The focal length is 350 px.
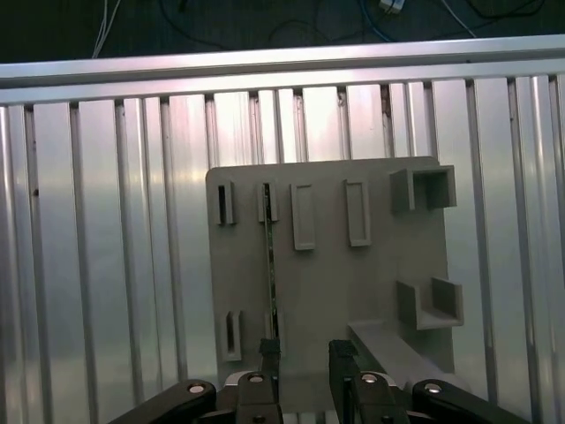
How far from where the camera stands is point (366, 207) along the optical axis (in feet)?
0.963

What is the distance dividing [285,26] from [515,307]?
1115 mm

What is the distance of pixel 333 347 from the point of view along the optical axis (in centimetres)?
14.8

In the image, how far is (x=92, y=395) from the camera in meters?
0.305

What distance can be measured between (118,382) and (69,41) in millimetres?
1253

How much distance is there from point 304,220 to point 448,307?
0.447ft

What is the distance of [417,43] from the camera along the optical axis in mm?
315

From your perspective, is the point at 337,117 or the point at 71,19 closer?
the point at 337,117

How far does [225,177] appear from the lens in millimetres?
302

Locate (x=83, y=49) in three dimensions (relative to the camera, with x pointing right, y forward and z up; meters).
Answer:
(-0.657, 1.151, 0.559)

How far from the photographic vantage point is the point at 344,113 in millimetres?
317

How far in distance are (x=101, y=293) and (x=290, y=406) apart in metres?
0.192

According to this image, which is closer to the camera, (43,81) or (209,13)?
(43,81)

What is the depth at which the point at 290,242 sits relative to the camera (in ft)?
0.993

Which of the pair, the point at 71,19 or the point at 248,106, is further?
the point at 71,19

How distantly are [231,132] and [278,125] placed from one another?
4.2cm

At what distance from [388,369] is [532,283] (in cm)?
20.2

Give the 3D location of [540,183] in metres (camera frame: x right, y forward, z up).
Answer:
(0.239, 0.318, 0.031)

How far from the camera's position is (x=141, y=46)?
1.144 meters

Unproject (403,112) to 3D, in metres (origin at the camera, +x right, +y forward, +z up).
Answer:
(0.111, 0.316, 0.095)

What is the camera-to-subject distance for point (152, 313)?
30.6cm
